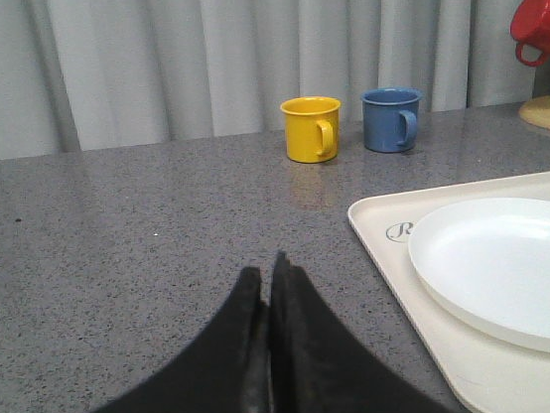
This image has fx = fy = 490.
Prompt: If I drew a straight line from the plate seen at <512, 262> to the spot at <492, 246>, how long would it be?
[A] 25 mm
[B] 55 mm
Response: A

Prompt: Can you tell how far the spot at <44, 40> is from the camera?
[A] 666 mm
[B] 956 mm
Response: A

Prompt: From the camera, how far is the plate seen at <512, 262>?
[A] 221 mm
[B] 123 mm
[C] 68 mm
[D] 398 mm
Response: D

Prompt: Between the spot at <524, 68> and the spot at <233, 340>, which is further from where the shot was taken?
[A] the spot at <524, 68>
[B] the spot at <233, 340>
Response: A

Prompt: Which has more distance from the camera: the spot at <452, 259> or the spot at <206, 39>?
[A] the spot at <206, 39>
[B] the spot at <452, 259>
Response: A

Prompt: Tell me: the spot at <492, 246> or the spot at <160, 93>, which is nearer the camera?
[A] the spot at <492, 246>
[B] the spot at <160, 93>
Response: A

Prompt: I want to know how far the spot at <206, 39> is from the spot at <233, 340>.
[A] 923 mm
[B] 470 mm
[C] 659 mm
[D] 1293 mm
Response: C

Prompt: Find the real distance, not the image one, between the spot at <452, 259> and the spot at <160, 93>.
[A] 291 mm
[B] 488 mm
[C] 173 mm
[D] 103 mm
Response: B

